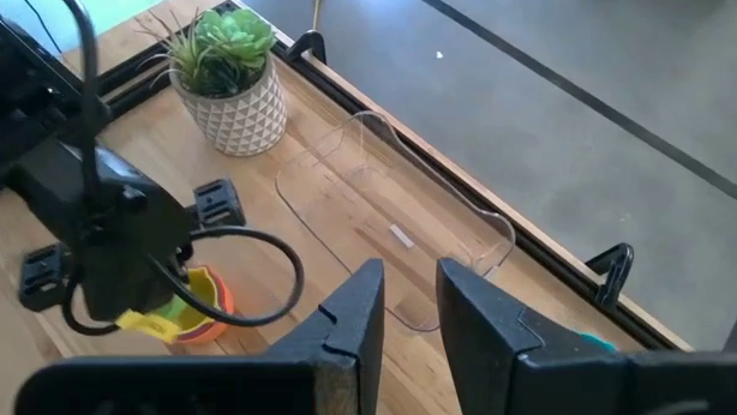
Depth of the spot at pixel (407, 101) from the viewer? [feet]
Somewhere near 6 feet.
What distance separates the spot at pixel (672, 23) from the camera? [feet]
7 feet or so.
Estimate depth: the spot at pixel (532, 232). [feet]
Maybe 2 feet.
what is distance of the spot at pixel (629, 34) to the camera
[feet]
Depth: 7 feet.
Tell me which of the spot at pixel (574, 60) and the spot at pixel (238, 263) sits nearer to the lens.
The spot at pixel (238, 263), I think.
